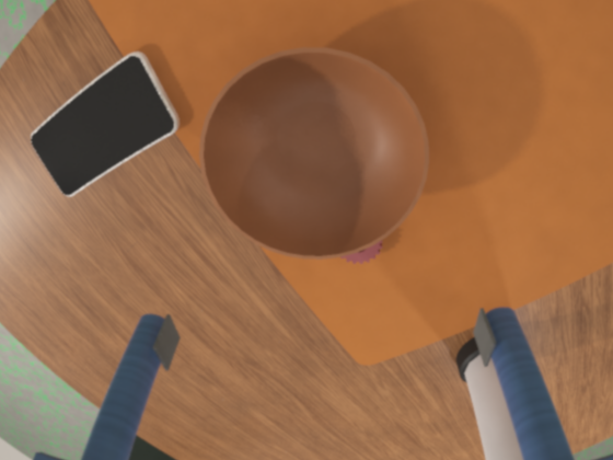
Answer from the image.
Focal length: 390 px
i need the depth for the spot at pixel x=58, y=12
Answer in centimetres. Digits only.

23.8

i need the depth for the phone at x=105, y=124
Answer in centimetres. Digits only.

28.0

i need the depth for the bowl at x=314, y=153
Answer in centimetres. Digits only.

29.0

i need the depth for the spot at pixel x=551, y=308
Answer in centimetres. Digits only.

37.6

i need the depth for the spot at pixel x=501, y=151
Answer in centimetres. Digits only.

27.9

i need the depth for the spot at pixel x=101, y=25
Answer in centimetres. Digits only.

24.5

